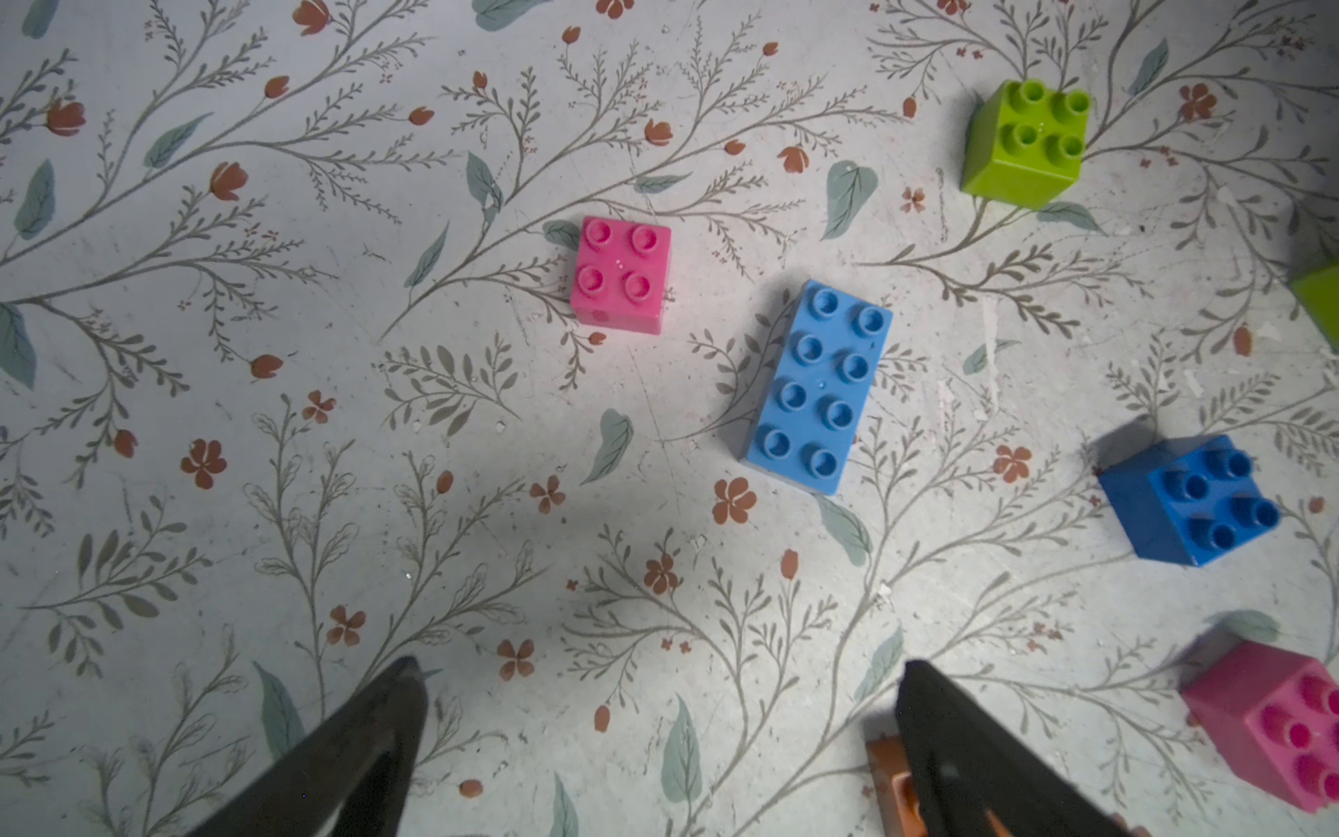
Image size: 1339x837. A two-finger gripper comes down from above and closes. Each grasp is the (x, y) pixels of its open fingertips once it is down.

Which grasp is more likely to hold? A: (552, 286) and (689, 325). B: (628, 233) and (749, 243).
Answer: A

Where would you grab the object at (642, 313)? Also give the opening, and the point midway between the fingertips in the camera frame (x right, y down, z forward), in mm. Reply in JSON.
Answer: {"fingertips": [[554, 276], [697, 294]], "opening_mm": 54, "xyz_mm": [-17, -47, 177]}

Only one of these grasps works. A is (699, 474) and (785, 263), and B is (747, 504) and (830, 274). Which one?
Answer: B

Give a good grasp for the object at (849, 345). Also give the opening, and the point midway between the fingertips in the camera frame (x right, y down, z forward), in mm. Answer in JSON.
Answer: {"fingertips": [[739, 363], [879, 422]], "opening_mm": 54, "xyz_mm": [51, -9, 172]}

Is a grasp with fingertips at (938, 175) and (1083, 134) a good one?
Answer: Yes

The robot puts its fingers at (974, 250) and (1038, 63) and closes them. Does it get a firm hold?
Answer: Yes

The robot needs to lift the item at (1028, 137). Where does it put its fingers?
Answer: [[944, 138], [1084, 172]]

